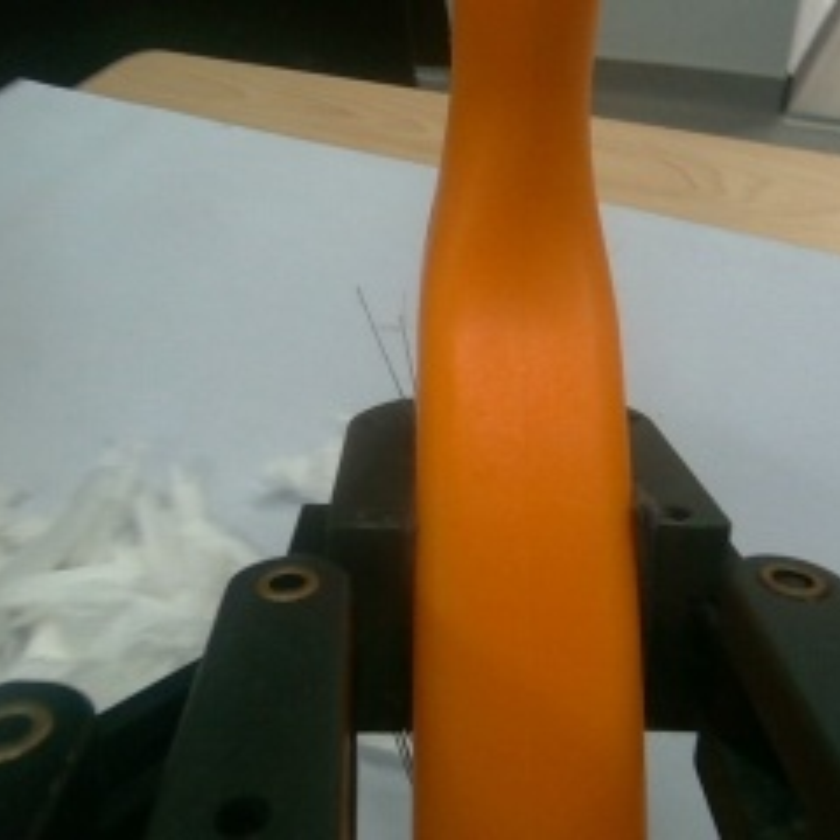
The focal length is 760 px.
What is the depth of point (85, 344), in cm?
30.6
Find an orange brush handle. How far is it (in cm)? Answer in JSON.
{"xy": [526, 701], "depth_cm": 7.0}
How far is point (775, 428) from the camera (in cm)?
22.8
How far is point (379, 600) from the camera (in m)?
0.078
